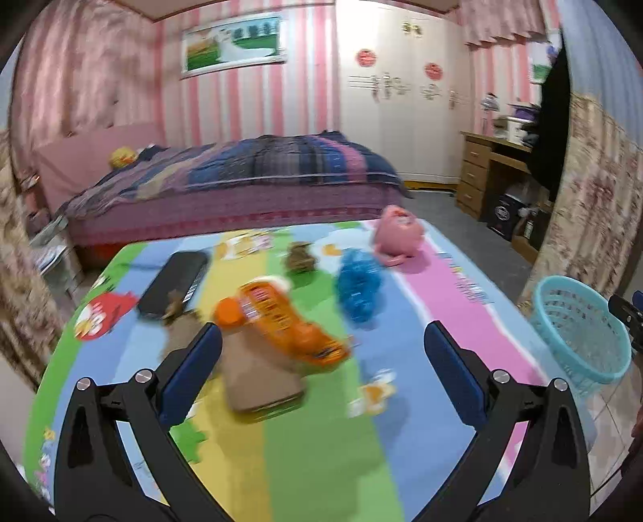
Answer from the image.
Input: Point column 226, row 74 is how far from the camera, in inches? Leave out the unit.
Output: 87.8
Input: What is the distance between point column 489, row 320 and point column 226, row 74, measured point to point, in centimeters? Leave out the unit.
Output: 328.2
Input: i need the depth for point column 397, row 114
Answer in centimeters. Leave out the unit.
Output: 215.4
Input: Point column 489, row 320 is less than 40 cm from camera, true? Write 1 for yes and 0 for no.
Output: 1
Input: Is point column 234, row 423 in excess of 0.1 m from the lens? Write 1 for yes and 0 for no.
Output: 1
